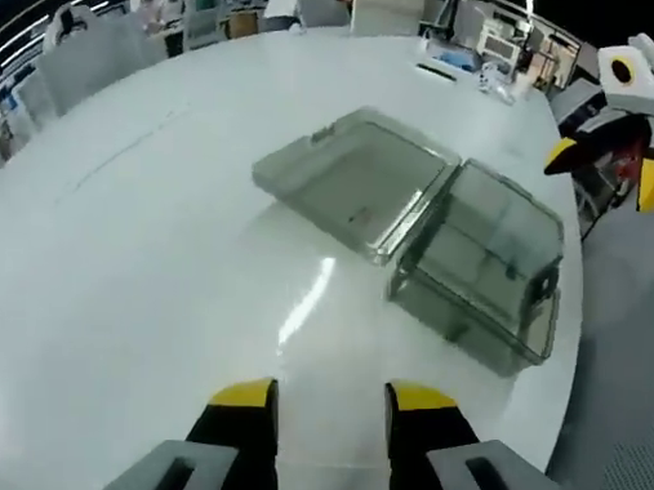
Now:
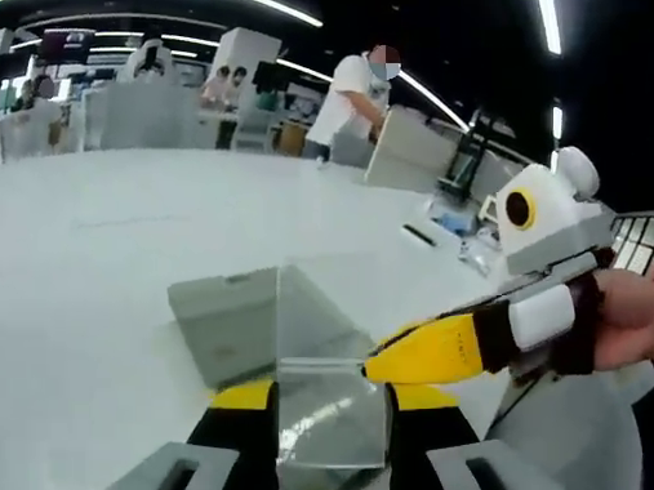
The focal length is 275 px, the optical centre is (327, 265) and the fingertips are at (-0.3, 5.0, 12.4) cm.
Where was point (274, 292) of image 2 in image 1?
[364, 135]
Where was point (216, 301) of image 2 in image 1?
[309, 165]
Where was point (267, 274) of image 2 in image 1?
[350, 119]
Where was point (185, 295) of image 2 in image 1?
[275, 170]
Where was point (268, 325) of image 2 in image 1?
[381, 171]
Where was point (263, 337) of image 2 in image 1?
[383, 184]
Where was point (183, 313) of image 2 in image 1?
[284, 188]
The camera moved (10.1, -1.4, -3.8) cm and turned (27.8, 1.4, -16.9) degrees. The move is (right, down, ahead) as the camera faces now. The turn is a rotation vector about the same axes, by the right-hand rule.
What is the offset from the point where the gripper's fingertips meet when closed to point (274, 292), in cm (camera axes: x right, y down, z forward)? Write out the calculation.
Match in image 1: (364, 135)
Lens distortion: small
With the camera's turn undone = (364, 135) rotated by (-27.8, -1.4, 16.9) degrees = (368, 289)
Parallax in x = 368 - 274 = 94 px
Pixels from centre = 368 - 327 = 41 px
Depth = (focal length * move right - pixels from centre * move ahead) / parallax = (275 * 10.1 - 41 * (-3.8)) / 94 = (2777.5 - (-155.8)) / 94 = 2933.3 / 94 = 31.2 cm
Right of the camera ≈ -6.2 cm
Down from the camera ≈ 3.1 cm
Offset = (right, down, depth) - fingertips = (-6.2, 3.1, 31.2) - (-0.3, 5.0, 12.4) = (-5.9, -1.9, 18.8) cm
Would the fingertips close on that exact spot? no
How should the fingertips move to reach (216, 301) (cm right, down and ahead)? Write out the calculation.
Match in image 1: (309, 165)
Lens distortion: too large to triangulate
Depth ≈ 26.4 cm
Right of the camera ≈ -11.5 cm
Down from the camera ≈ 3.7 cm
Offset = (right, down, depth) - fingertips = (-11.5, 3.7, 26.4) - (-0.3, 5.0, 12.4) = (-11.2, -1.3, 14.0) cm
Would the fingertips close on that exact spot? no
